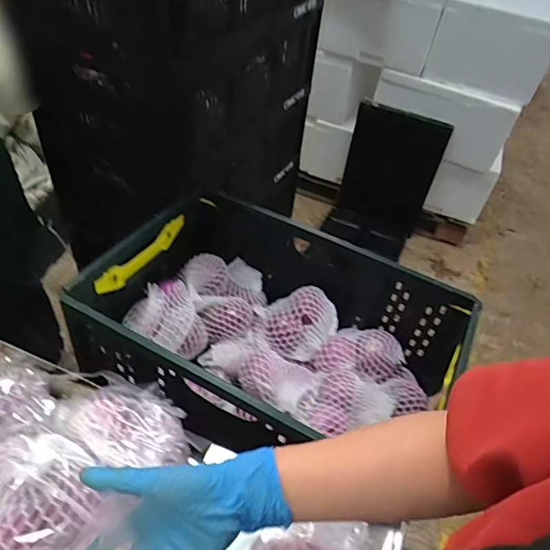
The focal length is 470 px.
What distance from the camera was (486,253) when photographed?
1.673 metres

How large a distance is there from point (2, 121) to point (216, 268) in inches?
44.47

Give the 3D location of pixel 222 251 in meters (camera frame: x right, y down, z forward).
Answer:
(-0.114, -0.051, 1.031)

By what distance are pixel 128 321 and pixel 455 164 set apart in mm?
1050

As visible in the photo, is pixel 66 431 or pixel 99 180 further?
pixel 99 180

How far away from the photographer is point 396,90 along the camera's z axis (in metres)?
1.266

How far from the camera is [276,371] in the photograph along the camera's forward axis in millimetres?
819

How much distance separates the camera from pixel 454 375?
2.388ft

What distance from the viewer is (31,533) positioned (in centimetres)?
46.7

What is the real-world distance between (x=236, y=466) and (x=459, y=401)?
0.649ft

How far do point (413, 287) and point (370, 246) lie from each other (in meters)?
1.049

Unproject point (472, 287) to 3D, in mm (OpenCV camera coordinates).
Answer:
(697, 45, 1654)

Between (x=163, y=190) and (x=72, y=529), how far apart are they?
0.658m

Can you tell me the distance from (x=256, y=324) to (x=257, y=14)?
612 millimetres

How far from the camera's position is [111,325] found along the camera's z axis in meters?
0.672

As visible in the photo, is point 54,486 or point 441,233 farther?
point 441,233

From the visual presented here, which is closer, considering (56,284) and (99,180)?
(99,180)

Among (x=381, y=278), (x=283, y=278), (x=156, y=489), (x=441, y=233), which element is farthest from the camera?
(x=441, y=233)

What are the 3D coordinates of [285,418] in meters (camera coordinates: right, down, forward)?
(0.014, 0.182, 0.597)

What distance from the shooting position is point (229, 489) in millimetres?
400

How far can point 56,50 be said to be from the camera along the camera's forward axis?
86.4 cm

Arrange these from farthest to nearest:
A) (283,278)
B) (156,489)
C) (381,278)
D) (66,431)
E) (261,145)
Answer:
(261,145) → (283,278) → (381,278) → (66,431) → (156,489)

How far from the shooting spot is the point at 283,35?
100.9 cm
